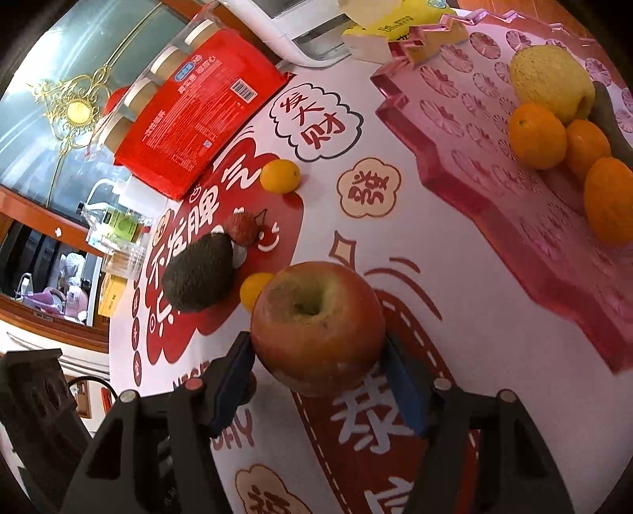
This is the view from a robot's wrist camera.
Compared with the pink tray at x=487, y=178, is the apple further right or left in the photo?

left

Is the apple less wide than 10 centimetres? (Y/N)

Y

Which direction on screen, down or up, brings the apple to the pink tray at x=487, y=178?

up

